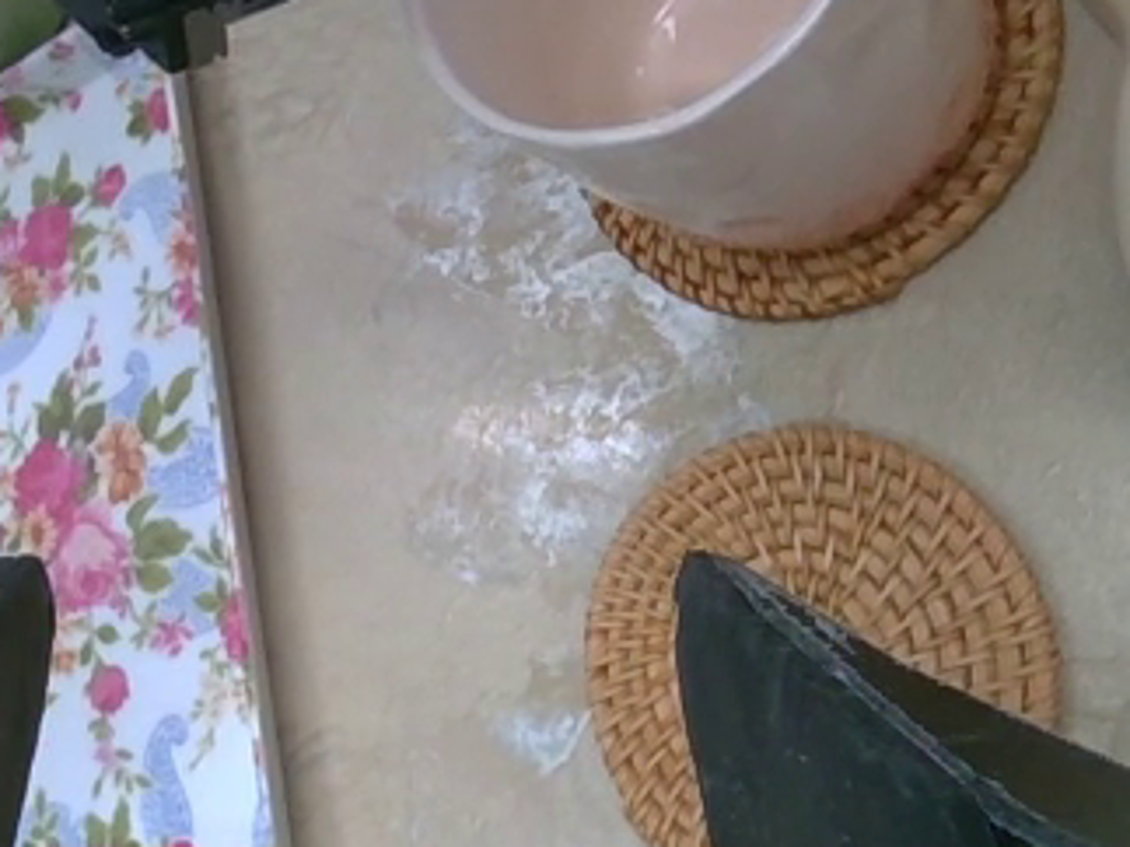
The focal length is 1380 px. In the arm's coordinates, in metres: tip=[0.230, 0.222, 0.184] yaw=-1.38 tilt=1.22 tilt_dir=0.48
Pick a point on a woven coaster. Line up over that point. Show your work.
Woven coaster: pixel (865, 526)
Where the gripper would land: (866, 674)
Offset right in the picture ≈ 0.004 m
Offset up in the picture ≈ 0.029 m
Picture right, in the arm's axes = (cos(yaw), sin(yaw)) = (cos(-1.38), sin(-1.38)) = (0.190, -0.982)
Picture up, in the arm's axes = (-sin(yaw), cos(yaw)) = (0.982, 0.190)
Move = offset right · picture right + offset up · picture up = 0.004 · (0.190, -0.982) + 0.029 · (0.982, 0.190) = (0.029, 0.002) m
Goal = tip + move = (0.230, 0.222) + (0.029, 0.002) = (0.259, 0.224) m
Length of the move = √(0.029² + 0.002²) = 0.029 m
Already lined up (within 0.02 m)? 0.029 ≥ 0.02, so no
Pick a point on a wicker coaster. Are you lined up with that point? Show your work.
Wicker coaster: pixel (865, 271)
Where the gripper would land: (866, 674)
Offset right in the picture ≈ 0.009 m
Offset up in the picture ≈ 0.081 m
Picture right, in the arm's axes = (cos(yaw), sin(yaw)) = (cos(-1.38), sin(-1.38)) = (0.190, -0.982)
Picture up, in the arm's axes = (-sin(yaw), cos(yaw)) = (0.982, 0.190)
Move = offset right · picture right + offset up · picture up = 0.009 · (0.190, -0.982) + 0.081 · (0.982, 0.190) = (0.081, 0.007) m
Goal = tip + move = (0.230, 0.222) + (0.081, 0.007) = (0.311, 0.229) m
Length of the move = √(0.081² + 0.007²) = 0.081 m
Lined up (within 0.02 m)? 0.081 ≥ 0.02, so no
